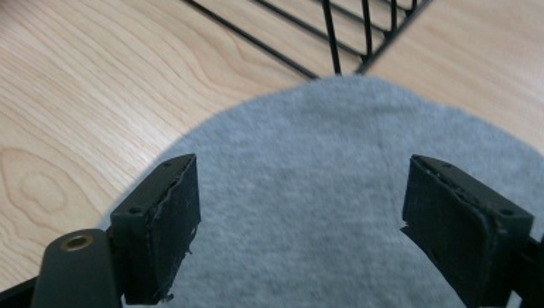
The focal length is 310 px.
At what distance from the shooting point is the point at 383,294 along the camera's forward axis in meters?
0.12

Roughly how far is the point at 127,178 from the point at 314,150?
0.09m

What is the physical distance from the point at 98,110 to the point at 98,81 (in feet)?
0.07

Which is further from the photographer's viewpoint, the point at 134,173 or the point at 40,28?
the point at 40,28

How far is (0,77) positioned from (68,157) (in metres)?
0.07

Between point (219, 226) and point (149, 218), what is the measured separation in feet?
0.21

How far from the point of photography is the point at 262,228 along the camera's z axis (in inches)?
5.02

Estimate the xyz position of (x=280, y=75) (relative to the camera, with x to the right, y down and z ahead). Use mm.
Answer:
(5, -45, 176)

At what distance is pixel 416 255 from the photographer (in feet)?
0.41

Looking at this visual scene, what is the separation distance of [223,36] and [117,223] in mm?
153

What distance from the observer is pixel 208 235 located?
0.12 meters

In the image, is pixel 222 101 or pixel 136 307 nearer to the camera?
pixel 136 307

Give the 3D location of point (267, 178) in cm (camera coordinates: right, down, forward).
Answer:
(-0.2, 1.1, 13.7)

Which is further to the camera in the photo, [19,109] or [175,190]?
[19,109]

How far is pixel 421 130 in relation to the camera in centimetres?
15.3

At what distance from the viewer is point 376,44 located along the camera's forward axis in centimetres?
19.3

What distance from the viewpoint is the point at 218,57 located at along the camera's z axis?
0.18 metres

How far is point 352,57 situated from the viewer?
0.19m

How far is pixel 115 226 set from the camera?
0.06 meters

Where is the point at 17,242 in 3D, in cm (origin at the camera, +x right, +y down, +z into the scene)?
(-10.1, 3.5, 12.3)

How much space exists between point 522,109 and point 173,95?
198 mm

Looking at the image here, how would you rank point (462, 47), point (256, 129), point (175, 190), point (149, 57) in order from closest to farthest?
1. point (175, 190)
2. point (256, 129)
3. point (149, 57)
4. point (462, 47)

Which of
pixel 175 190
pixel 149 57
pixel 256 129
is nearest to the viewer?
pixel 175 190
